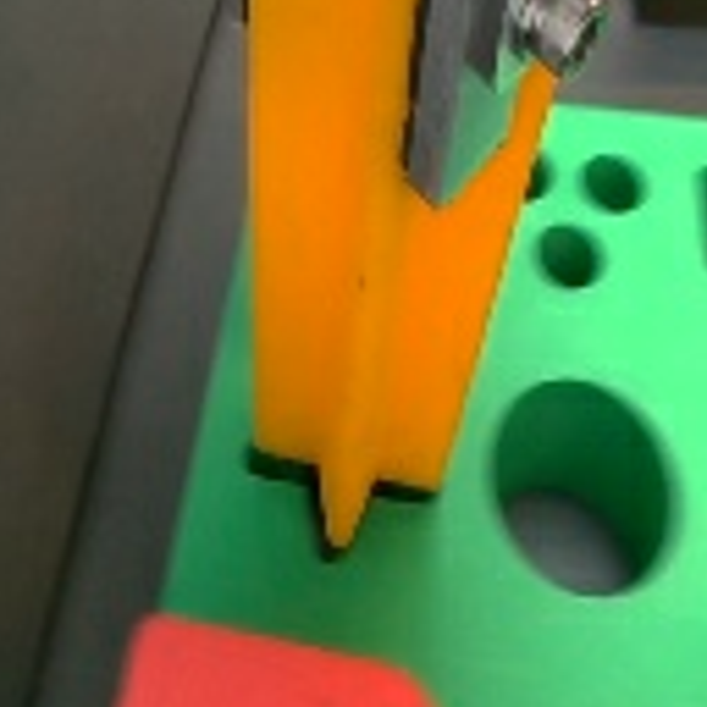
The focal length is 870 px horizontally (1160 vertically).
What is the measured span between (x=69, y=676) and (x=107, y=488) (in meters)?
0.051

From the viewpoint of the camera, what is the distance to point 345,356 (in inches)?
7.42

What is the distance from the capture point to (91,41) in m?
0.352

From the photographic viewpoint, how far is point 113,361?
32.5 centimetres

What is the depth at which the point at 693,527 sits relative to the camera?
24.8cm

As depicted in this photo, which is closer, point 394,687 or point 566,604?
point 394,687

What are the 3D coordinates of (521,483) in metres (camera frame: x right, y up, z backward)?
(0.056, -0.032, -0.298)

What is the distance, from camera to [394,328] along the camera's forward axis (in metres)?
0.188

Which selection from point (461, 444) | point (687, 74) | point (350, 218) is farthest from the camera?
point (687, 74)

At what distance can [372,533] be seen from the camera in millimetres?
248

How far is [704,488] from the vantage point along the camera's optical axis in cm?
25.4

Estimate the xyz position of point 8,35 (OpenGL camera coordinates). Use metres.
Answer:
(-0.133, 0.092, -0.319)

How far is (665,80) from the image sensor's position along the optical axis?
0.404m

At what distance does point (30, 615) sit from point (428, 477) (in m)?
0.135

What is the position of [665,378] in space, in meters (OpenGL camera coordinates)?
(0.094, -0.005, -0.270)

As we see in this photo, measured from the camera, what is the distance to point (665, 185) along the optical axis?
305 mm

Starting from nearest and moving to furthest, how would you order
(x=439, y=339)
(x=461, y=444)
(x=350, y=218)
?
(x=350, y=218)
(x=439, y=339)
(x=461, y=444)

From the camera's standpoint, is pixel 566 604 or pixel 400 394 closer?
pixel 400 394

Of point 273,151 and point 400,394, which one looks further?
point 400,394

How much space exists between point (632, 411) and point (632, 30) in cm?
20.8

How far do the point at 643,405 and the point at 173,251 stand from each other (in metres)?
0.191

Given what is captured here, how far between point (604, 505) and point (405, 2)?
0.648 ft

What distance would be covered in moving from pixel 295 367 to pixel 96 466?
137 mm
